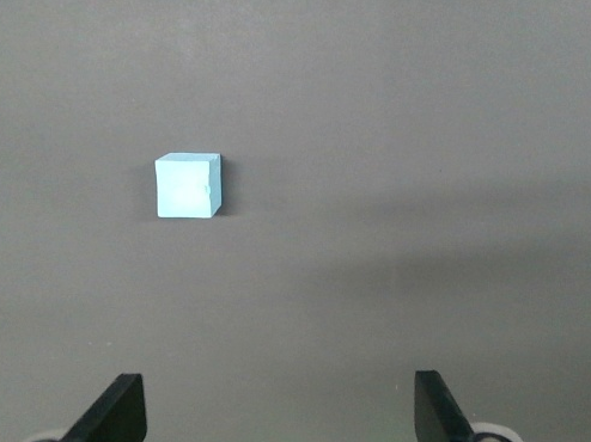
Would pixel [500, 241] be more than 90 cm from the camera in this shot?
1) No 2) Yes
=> 1) No
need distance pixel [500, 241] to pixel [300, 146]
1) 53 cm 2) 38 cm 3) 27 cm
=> 3) 27 cm
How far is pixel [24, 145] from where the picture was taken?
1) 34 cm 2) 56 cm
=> 2) 56 cm
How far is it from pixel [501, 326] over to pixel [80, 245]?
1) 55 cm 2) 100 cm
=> 1) 55 cm
